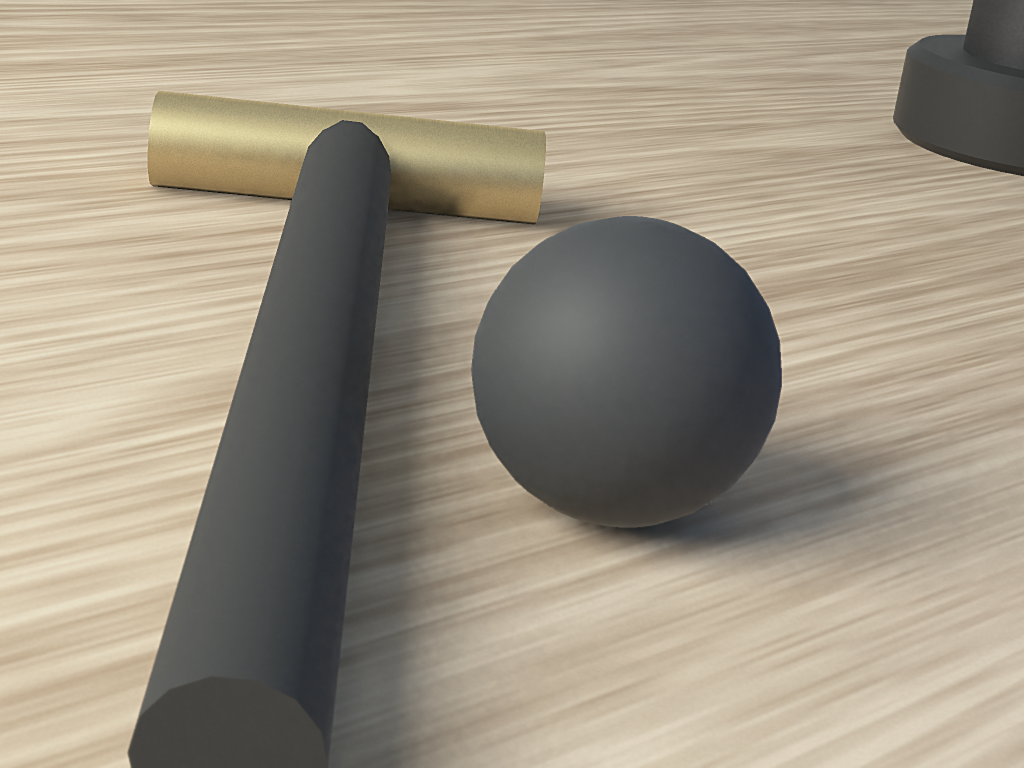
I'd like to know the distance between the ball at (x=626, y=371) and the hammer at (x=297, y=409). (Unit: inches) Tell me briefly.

Roughly 2.2 inches.

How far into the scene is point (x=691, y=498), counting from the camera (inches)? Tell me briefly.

11.4 inches.

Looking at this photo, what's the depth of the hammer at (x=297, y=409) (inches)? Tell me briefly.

11.0 inches.

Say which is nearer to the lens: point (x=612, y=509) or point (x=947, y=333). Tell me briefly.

Point (x=612, y=509), by the look of it.

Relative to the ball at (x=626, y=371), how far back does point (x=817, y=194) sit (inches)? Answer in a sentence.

I'd say 10.8 inches.

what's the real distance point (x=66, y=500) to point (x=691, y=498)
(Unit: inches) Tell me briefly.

Approximately 4.3 inches.

